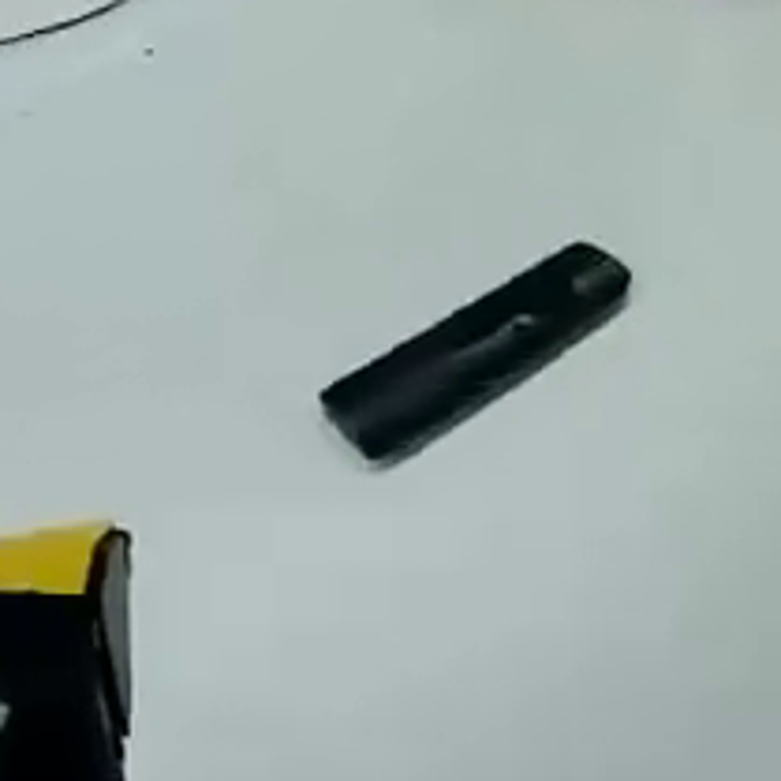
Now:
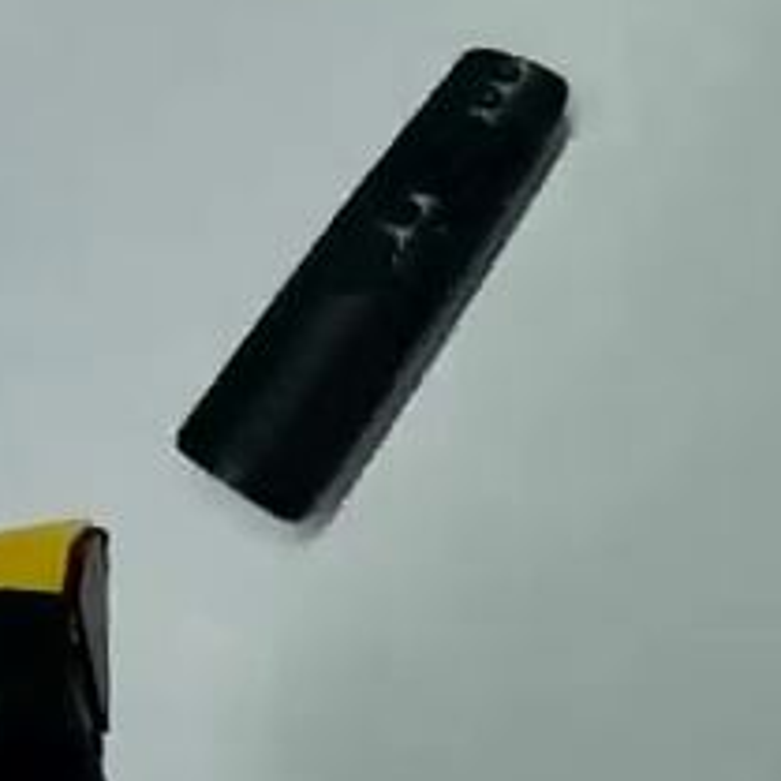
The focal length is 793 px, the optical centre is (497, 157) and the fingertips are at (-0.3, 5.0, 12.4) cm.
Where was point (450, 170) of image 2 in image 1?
[539, 302]
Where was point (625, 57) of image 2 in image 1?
[692, 263]
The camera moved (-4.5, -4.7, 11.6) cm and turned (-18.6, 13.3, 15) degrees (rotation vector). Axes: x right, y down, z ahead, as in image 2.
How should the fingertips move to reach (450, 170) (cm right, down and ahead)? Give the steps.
In image 1: (539, 302)
Lens distortion: small
Without the rotation = (539, 302) rotated by (18.6, -13.3, -15) degrees = (357, 53)
Parallax in y = 53 - 170 = -117 px
Pixels from centre = 53 - 157 = -104 px
Depth = (focal length * move down - pixels from centre * move ahead) / parallax = (793 * (-4.7) - (-104) * 11.6) / (-117) = (-3727.1 - (-1206.4)) / (-117) = -2520.7 / (-117) = 21.5 cm
Right of the camera = (x - centre x) * depth / focal length = (450 - 497) * 21.5 / 793 = -1.3 cm
Down from the camera = (y - centre y) * depth / focal length = (170 - 157) * 21.5 / 793 = 0.4 cm
From the fingertips = (right, down, depth) - fingertips = (-1.3, 0.4, 21.5) - (-0.3, 5.0, 12.4) = (-1.0, -4.6, 9.1) cm
Would the fingertips close on that exact spot? no
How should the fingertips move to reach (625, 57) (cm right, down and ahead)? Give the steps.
In image 1: (692, 263)
Lens distortion: small
Without the rotation = (692, 263) rotated by (18.6, -13.3, -15) degrees = (493, -24)
Parallax in x = 493 - 625 = -132 px
Pixels from centre = 493 - 497 = -4 px
Depth = (focal length * move right - pixels from centre * move ahead) / parallax = (793 * (-4.5) - (-4) * 11.6) / (-132) = (-3568.5 - (-46.4)) / (-132) = -3522.1 / (-132) = 26.7 cm
Right of the camera = (x - centre x) * depth / focal length = (625 - 497) * 26.7 / 793 = 4.3 cm
Down from the camera = (y - centre y) * depth / focal length = (57 - 157) * 26.7 / 793 = -3.4 cm
From the fingertips = (right, down, depth) - fingertips = (4.3, -3.4, 26.7) - (-0.3, 5.0, 12.4) = (4.6, -8.4, 14.3) cm
Would the fingertips close on that exact spot? no
